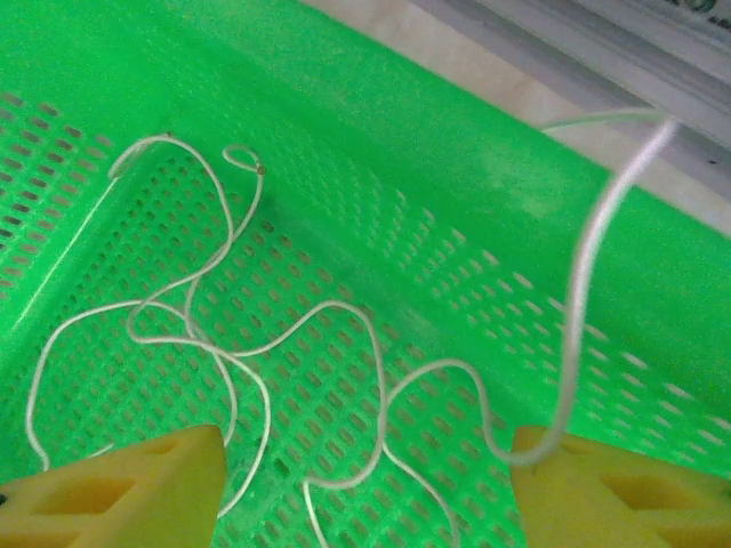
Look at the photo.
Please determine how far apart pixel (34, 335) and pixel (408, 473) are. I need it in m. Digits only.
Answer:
0.200
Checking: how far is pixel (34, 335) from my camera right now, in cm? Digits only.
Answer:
22.6
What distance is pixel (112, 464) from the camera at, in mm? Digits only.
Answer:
73
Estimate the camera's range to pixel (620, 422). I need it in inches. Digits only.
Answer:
4.4
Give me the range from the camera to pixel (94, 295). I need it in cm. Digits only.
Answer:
21.6
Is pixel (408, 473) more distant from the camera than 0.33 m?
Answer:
No
